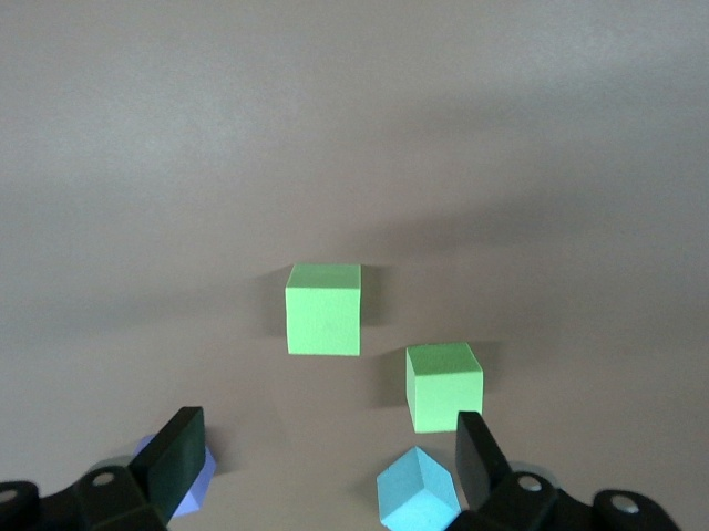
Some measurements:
(1) How far is the spot at (357,438) beyond the spot at (246,195) as seen from the camera? Measure in m. Round it. Format: JSON
Solution: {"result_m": 0.09}
(2) Answer this for the image: the spot at (174,408) closer to the camera than the spot at (176,74)? Format: JSON
Solution: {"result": false}
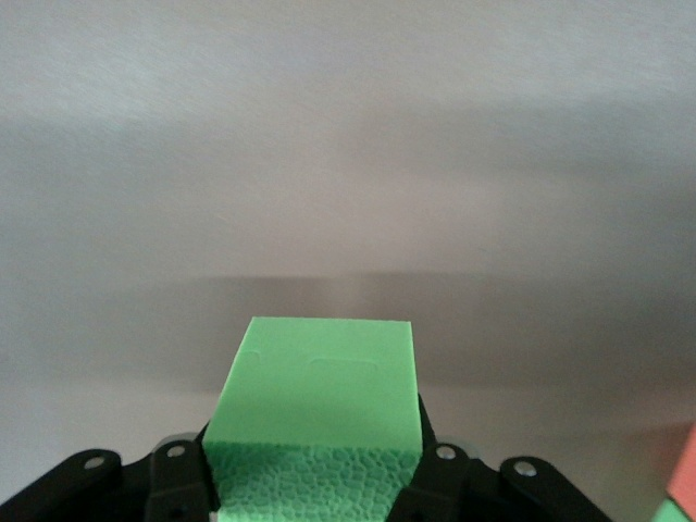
(3) Answer this for the image: the spot at (182,426) closer to the camera than the spot at (622,150)? Format: JSON
Solution: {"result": false}
